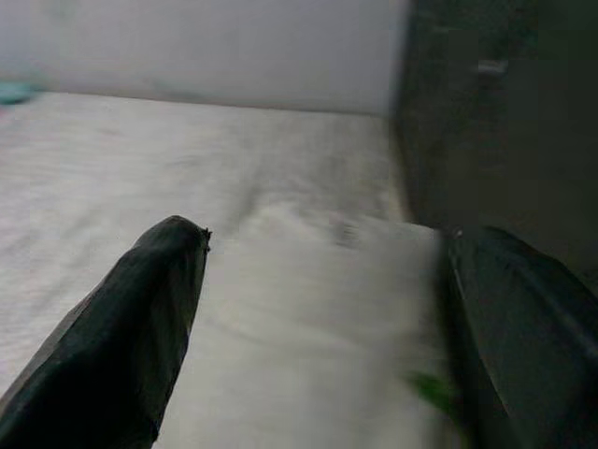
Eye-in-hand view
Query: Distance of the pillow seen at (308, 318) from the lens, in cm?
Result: The distance between the lens and the pillow seen at (308, 318) is 38 cm.
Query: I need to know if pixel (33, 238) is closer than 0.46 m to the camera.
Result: no
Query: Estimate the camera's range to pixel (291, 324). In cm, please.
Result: Pixel (291, 324) sits 37 cm from the camera.
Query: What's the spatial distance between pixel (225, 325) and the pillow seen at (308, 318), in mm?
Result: Measured point to point, pixel (225, 325) and the pillow seen at (308, 318) are 82 mm apart.
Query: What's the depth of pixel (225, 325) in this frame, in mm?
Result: The camera sees pixel (225, 325) at a depth of 372 mm.
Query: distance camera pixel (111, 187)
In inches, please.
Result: Along the camera's viewing axis, pixel (111, 187) is 34 in out.
